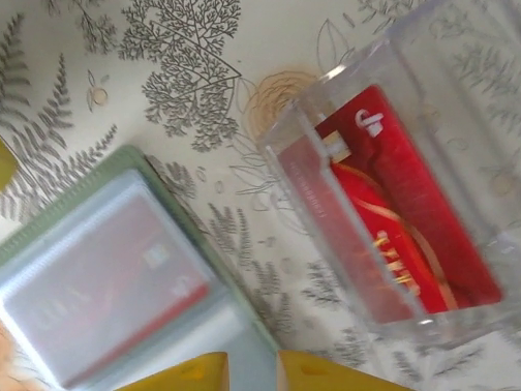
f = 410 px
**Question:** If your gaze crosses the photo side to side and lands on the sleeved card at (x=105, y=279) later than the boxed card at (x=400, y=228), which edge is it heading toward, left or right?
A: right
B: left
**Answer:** B

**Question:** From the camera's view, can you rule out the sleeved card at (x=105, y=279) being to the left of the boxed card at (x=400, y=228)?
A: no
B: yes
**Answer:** A

